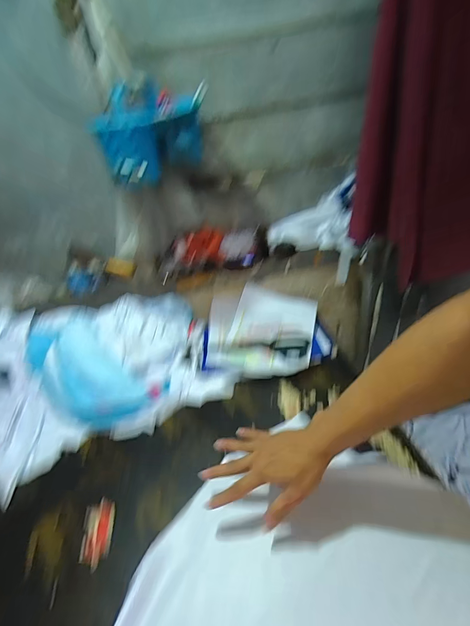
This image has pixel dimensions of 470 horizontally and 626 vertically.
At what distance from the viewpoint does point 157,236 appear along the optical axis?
79.8cm

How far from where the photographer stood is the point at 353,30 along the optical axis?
717mm

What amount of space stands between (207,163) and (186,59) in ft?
0.655

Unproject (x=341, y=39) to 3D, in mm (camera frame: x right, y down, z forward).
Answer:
(244, -628, 713)

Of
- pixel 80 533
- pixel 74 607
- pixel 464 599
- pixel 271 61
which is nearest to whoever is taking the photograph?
pixel 464 599

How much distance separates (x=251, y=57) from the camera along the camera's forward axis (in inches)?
27.02

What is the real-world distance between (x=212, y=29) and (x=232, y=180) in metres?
0.316

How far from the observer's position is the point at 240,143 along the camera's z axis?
0.729 metres

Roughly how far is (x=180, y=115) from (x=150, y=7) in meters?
0.246

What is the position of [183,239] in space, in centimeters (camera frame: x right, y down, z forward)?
(-14.0, -19.9, 84.3)

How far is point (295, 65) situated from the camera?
2.420 ft

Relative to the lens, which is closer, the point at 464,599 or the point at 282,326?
the point at 464,599

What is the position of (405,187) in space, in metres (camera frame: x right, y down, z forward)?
(0.395, -0.289, 0.717)

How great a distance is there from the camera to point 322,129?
72.5cm

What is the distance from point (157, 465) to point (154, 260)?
1.660 ft

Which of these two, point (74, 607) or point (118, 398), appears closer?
point (74, 607)

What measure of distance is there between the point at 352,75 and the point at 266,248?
0.521m

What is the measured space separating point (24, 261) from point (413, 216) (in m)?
1.033

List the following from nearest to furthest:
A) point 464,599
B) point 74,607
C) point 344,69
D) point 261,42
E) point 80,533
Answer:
point 464,599
point 74,607
point 80,533
point 261,42
point 344,69

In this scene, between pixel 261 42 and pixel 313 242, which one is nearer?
pixel 261 42

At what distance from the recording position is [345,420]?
382 millimetres

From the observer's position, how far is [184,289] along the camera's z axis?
2.724 ft

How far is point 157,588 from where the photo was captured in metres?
0.399
